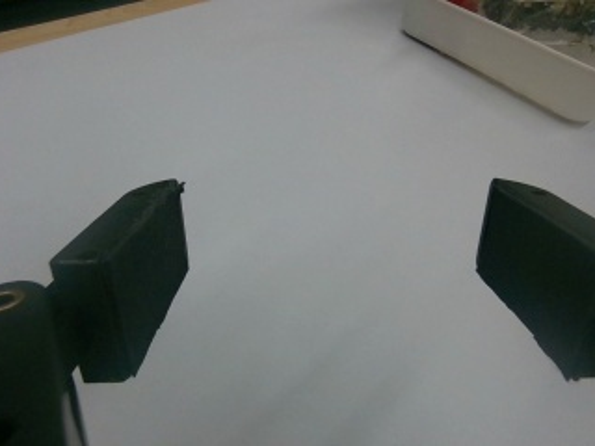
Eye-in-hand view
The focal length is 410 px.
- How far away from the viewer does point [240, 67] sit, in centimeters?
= 35.5
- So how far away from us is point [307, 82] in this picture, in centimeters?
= 35.0
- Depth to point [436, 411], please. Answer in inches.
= 7.3
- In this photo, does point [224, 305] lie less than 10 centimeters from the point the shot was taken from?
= No
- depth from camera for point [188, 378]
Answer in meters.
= 0.184
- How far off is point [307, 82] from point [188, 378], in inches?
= 10.3
